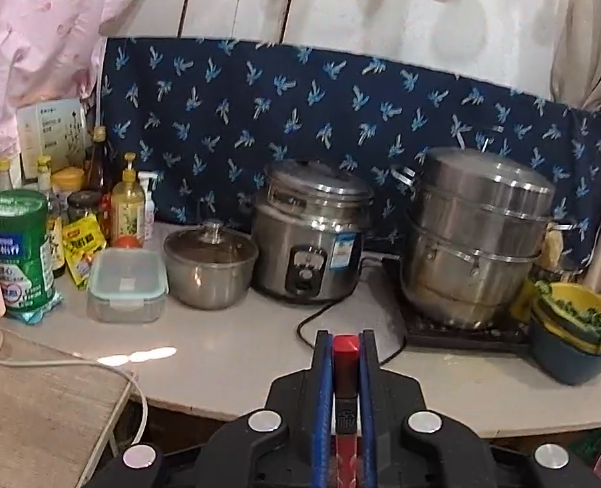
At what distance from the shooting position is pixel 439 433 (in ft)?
0.237

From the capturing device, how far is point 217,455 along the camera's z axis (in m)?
0.070

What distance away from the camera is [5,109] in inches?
26.00

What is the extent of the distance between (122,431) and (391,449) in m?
0.592

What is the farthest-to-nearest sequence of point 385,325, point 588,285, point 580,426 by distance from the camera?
1. point 588,285
2. point 385,325
3. point 580,426

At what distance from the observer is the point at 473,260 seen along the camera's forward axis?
2.225 ft

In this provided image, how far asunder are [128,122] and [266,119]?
0.381 meters

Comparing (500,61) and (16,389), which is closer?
(16,389)

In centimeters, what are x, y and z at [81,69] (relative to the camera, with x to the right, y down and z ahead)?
(-55.2, -41.9, 84.0)

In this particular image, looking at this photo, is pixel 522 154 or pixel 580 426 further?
pixel 522 154

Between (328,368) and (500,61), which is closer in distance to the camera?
(328,368)

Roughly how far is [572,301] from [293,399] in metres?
0.886

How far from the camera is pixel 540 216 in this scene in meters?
0.660

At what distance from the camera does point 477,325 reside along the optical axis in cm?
75.0

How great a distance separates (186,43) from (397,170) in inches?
24.64

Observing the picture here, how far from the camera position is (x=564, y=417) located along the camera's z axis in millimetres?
574

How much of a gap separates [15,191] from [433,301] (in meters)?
0.807

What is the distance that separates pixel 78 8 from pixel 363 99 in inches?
27.95

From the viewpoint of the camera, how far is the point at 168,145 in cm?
103.2

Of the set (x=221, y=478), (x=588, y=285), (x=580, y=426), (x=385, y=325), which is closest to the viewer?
(x=221, y=478)

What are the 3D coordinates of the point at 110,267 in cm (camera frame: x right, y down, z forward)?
(-36.2, 4.6, 71.7)

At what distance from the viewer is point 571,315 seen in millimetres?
647

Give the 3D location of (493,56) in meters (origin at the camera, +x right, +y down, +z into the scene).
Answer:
(0.538, -0.535, 0.983)
